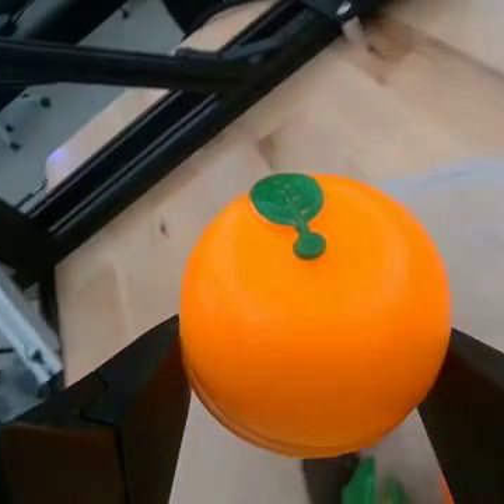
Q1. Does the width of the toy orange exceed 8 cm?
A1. No.

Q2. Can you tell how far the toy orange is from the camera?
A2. In camera coordinates, the toy orange has a depth of 7.5 cm.

